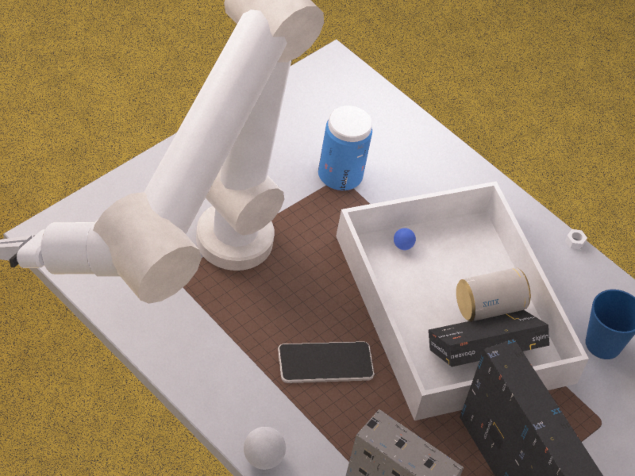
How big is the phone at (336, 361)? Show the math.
True span ≈ 15.6 cm
Edge pixels: (280, 363), (372, 360)
Span in pixels = √((372 - 280)² + (363 - 360)²) = 92 px
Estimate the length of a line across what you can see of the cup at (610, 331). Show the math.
True span ≈ 12.0 cm
Edge pixels: (605, 358), (619, 290)
Span in pixels = √((619 - 605)² + (358 - 290)²) = 69 px
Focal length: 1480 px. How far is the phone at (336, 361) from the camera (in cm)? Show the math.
Distance = focal length × true span / span in pixels = 1480 × 15.6 / 92 = 251.0 cm
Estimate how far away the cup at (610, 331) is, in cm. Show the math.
Distance = focal length × true span / span in pixels = 1480 × 12.0 / 69 = 257.4 cm
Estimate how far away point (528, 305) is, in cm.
252.9
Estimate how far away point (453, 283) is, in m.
2.617
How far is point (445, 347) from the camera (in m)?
2.443
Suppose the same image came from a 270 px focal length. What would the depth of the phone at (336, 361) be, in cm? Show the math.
Distance = focal length × true span / span in pixels = 270 × 15.6 / 92 = 45.8 cm
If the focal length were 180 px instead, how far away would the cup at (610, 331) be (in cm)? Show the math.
Distance = focal length × true span / span in pixels = 180 × 12.0 / 69 = 31.3 cm
